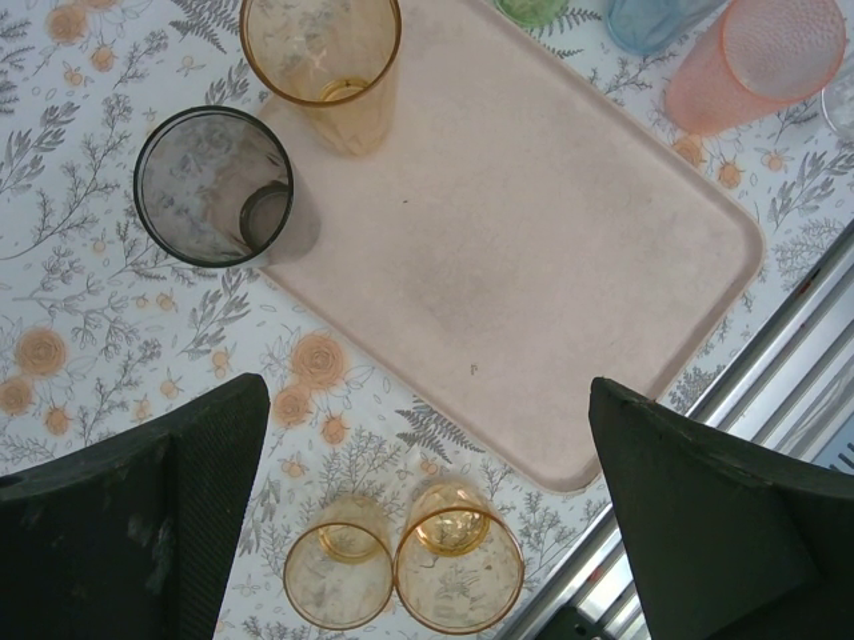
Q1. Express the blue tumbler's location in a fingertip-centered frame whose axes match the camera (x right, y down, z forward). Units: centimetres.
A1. (16.0, -23.4, 22.8)

